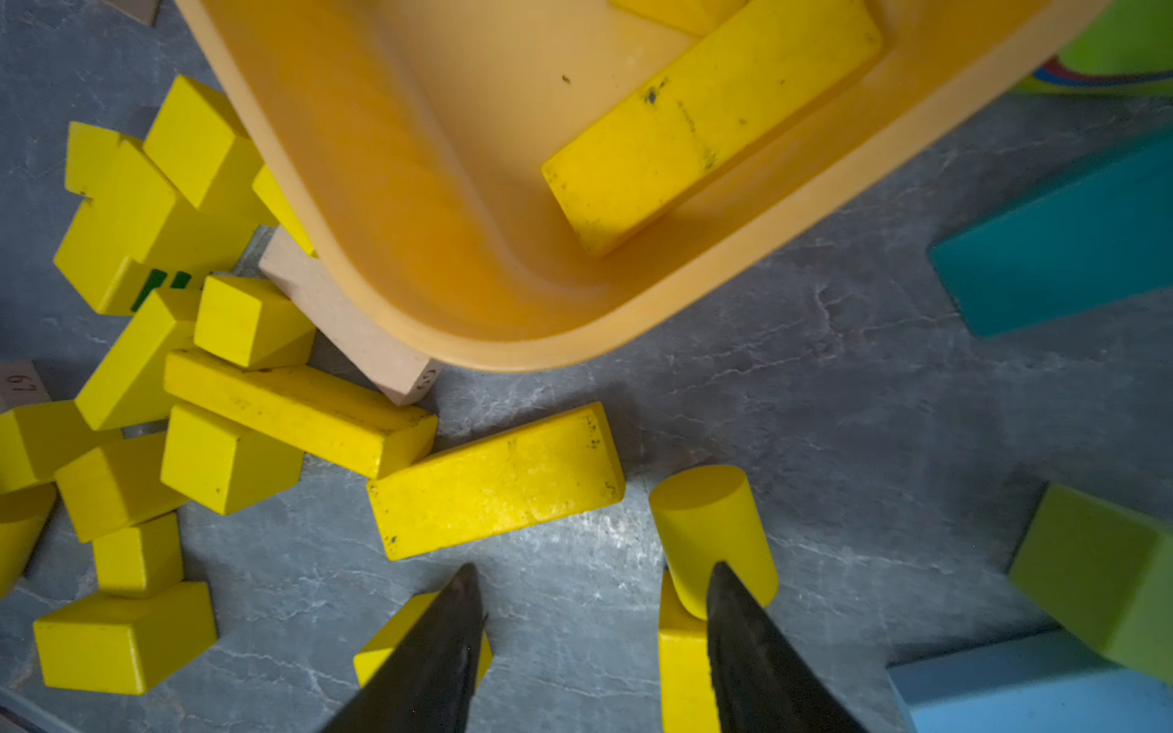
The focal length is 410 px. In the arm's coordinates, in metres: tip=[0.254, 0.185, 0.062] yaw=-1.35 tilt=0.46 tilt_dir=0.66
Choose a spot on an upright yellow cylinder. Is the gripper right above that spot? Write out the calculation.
Upright yellow cylinder: at (705, 526)
Spot straight below the gripper: (621, 504)
Gap right in the image: about 0.026 m
Gap up in the image: about 0.008 m, ignoring height (the point only appears below the landing spot because of the viewpoint)
Image right, in the arm's axes = (cos(yaw), sin(yaw)) = (cos(-1.35), sin(-1.35)) = (0.219, -0.976)
Image up, in the arm's axes = (-sin(yaw), cos(yaw)) = (0.976, 0.219)
Move = gap right * image right + gap up * image up = 0.026 * (0.219, -0.976) + 0.008 * (0.976, 0.219) = (0.014, -0.024) m
Target = tip + move = (0.254, 0.185) + (0.014, -0.024) = (0.268, 0.161) m
Distance to move = sqrt(0.014^2 + (-0.024)^2) = 0.028 m
Lined up (within 0.02 m)? 0.028 >= 0.02, so no
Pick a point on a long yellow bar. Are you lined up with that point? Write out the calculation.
Long yellow bar: at (495, 482)
Spot straight below the gripper: (621, 504)
Gap right in the image: about -0.040 m
Gap up in the image: about 0.010 m
Image right, in the arm's axes = (cos(yaw), sin(yaw)) = (cos(-1.35), sin(-1.35)) = (0.219, -0.976)
Image up, in the arm's axes = (-sin(yaw), cos(yaw)) = (0.976, 0.219)
Move = gap right * image right + gap up * image up = -0.040 * (0.219, -0.976) + 0.010 * (0.976, 0.219) = (0.001, 0.041) m
Target = tip + move = (0.254, 0.185) + (0.001, 0.041) = (0.255, 0.226) m
Distance to move = sqrt(0.001^2 + 0.041^2) = 0.041 m
Lined up (within 0.02 m)? 0.041 >= 0.02, so no
